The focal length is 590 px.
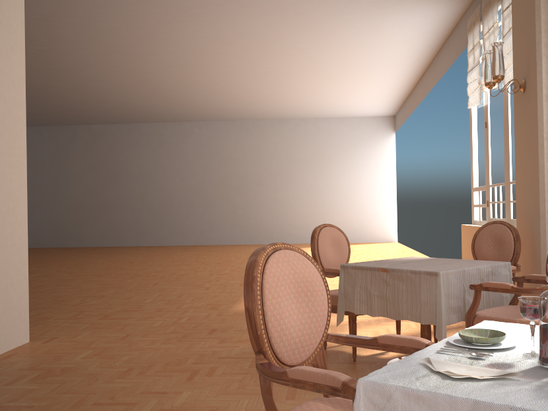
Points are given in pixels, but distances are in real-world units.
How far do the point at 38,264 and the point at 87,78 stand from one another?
4152 mm

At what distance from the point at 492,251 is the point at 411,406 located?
11.4 feet

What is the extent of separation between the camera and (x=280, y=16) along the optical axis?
8.91m

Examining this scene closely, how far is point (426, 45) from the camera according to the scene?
10527mm

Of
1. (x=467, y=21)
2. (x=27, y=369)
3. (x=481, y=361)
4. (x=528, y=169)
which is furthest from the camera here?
(x=467, y=21)

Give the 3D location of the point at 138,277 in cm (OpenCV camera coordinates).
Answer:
(-221, 118, 965)

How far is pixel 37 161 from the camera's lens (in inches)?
768

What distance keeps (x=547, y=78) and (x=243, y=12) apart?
557 cm

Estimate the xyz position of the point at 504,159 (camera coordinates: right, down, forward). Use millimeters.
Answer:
(2623, -518, 6579)

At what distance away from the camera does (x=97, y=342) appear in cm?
477

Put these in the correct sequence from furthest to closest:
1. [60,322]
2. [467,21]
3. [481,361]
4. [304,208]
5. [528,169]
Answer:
[304,208] > [467,21] > [60,322] > [528,169] > [481,361]

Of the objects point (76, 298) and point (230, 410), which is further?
point (76, 298)

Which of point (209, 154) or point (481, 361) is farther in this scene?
point (209, 154)

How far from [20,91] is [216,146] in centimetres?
1417

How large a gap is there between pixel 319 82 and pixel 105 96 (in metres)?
5.42

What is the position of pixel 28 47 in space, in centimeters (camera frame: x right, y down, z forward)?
(-431, -277, 1043)

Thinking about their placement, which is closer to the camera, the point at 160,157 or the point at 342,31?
the point at 342,31

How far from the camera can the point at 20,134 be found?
4.80m

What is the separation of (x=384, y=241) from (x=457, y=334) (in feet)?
55.9

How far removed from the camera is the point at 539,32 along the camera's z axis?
13.5ft

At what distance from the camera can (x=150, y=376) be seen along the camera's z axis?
374 centimetres

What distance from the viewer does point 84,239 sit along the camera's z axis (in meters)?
19.3

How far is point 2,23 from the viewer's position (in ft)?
15.0
